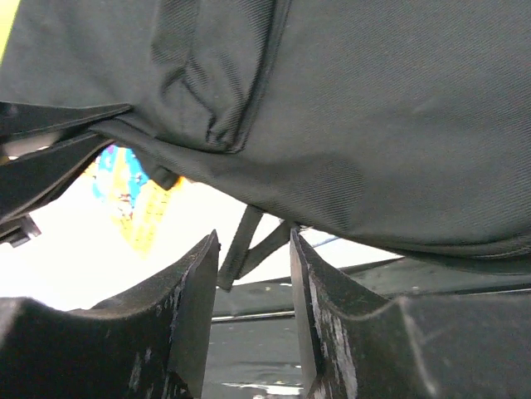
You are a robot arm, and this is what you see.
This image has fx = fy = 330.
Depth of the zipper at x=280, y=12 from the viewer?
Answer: 18.6 centimeters
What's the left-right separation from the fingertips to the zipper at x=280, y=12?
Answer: right by 1.5 centimeters
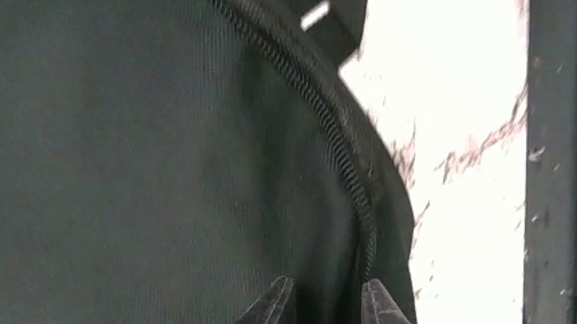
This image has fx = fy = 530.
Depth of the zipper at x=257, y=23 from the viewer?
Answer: 20.3 centimeters
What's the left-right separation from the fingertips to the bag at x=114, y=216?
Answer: left by 9.4 centimeters
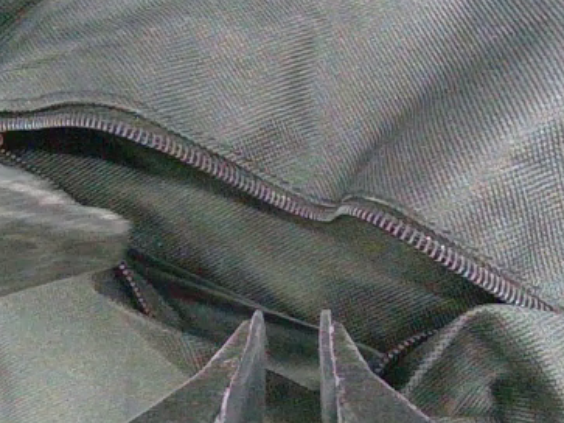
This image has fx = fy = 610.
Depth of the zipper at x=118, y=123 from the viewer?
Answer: 15.3 centimeters
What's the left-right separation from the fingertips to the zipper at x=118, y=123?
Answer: left by 4.4 centimeters
